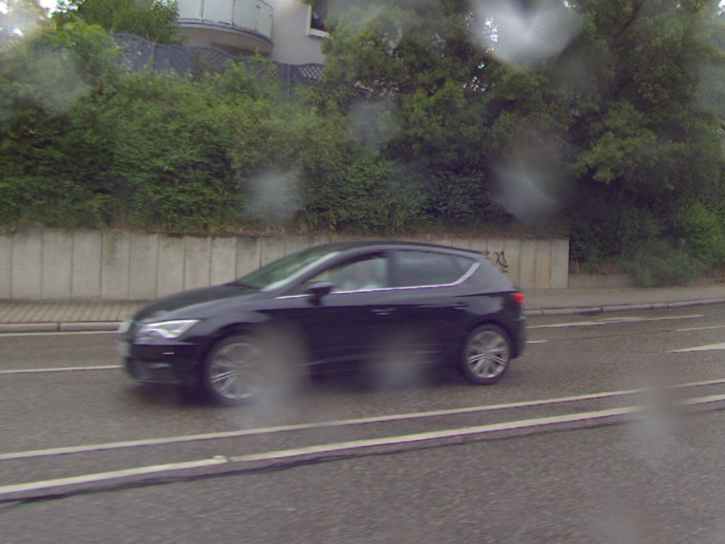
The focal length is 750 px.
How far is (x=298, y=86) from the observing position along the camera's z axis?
17703 mm

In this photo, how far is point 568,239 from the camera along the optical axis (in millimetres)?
19444

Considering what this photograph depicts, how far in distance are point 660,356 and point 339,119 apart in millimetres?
8848

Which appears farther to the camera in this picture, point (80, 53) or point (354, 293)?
point (80, 53)

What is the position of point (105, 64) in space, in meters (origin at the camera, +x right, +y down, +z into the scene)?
(-5.90, -4.63, 17.53)

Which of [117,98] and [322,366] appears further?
[117,98]

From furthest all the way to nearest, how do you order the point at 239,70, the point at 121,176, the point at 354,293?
the point at 239,70, the point at 121,176, the point at 354,293

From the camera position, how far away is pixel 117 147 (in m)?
14.2

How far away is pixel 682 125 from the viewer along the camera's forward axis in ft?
56.2

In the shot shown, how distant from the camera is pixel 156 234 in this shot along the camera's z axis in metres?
14.5

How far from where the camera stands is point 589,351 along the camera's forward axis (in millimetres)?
9871

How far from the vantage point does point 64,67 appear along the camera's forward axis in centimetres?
1464

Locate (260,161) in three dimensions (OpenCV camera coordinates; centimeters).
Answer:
(-205, -217, 1532)

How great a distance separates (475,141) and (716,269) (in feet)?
31.7

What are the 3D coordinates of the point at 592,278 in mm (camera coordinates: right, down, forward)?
(6051, 155, 19222)

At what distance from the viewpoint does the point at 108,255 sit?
14237 millimetres

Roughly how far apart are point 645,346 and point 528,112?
7405 millimetres

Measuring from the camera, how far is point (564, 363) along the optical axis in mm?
8853

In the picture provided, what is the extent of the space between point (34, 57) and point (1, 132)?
1711 mm

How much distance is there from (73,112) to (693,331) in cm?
1147

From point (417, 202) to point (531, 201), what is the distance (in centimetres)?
360

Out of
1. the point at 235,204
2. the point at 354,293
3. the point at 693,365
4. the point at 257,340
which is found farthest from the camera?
the point at 235,204

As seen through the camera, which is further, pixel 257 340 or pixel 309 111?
pixel 309 111
